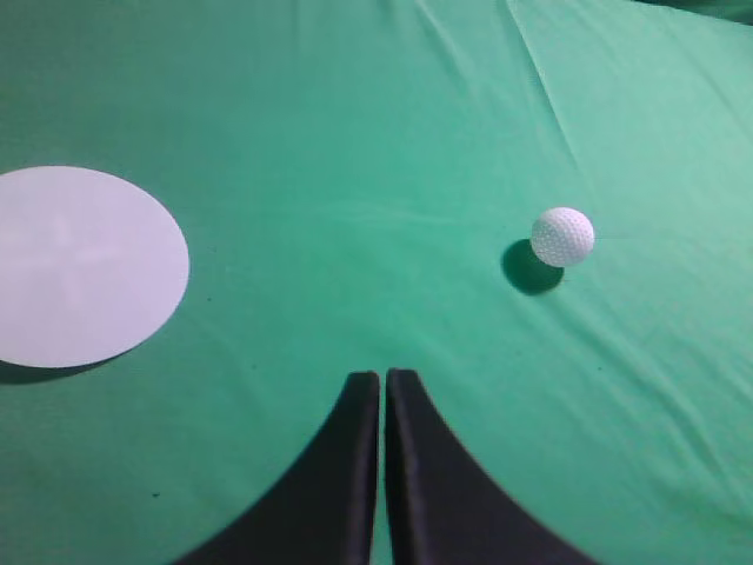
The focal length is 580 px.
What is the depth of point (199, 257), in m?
0.327
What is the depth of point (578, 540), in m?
0.291
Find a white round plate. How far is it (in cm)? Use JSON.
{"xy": [95, 253], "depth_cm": 30.4}
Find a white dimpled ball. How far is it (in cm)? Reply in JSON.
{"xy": [562, 236], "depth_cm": 36.7}
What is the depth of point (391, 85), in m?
0.465
